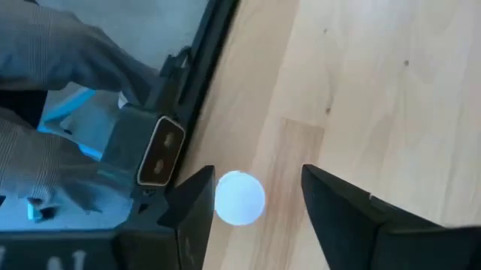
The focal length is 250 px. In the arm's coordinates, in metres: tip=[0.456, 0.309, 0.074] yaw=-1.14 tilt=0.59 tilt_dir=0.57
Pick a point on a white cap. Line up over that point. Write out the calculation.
White cap: pixel (239, 190)
Spot straight below the gripper: (264, 182)
Offset right in the picture ≈ -0.013 m
Offset up in the picture ≈ -0.006 m
Picture right, in the arm's axes = (cos(yaw), sin(yaw)) = (cos(-1.14), sin(-1.14)) = (0.418, -0.909)
Picture up, in the arm's axes = (-sin(yaw), cos(yaw)) = (0.909, 0.418)
Move = offset right × picture right + offset up × picture up = -0.013 × (0.418, -0.909) + (-0.006) × (0.909, 0.418) = (-0.011, 0.009) m
Target = tip + move = (0.456, 0.309) + (-0.011, 0.009) = (0.445, 0.318) m
Length of the move = √((-0.011)² + 0.009²) = 0.014 m
Lined up to begin with (within 0.02 m)? 0.014 < 0.02, so yes
